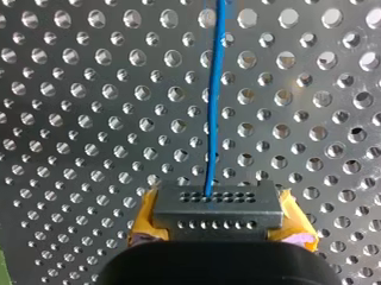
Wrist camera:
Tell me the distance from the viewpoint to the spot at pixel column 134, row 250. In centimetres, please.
Roughly 8.3 cm.
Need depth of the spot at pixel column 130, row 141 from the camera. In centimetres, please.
Its depth is about 22.8 cm.
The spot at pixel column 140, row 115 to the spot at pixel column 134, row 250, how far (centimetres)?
Somewhere around 14.1 cm.
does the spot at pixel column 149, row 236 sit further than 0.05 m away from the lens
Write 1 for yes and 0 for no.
1
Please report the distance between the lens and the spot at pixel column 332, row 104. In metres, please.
That's 0.186 m.
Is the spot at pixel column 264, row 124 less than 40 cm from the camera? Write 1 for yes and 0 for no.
1
